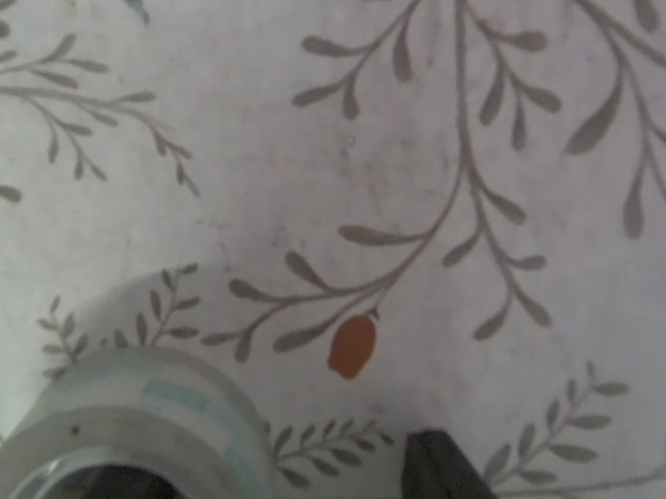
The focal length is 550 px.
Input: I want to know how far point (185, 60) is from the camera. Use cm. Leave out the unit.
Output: 8.7
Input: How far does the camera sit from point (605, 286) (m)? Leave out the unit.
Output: 0.100
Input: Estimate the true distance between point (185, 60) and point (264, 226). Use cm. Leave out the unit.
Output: 2.9
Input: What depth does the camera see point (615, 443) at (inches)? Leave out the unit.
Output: 4.2
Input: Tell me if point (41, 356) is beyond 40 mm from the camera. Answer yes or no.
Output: Yes.
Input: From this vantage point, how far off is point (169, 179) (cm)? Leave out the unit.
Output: 9.2
